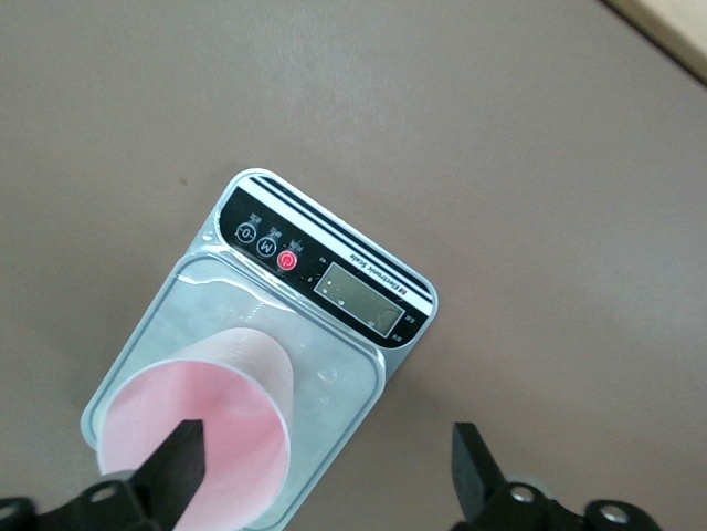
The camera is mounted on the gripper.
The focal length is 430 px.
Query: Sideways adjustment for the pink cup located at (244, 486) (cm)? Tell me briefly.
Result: 4.3 cm left, approximately.
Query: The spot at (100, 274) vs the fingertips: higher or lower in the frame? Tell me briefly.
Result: The spot at (100, 274) is higher in the frame.
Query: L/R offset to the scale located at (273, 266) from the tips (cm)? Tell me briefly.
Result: Around 4.1 cm left.
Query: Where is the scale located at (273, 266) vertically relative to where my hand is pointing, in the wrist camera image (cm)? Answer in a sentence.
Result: Nudge it 5.6 cm up.
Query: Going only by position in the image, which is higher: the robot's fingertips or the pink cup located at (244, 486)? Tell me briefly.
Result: The robot's fingertips are higher in the image.
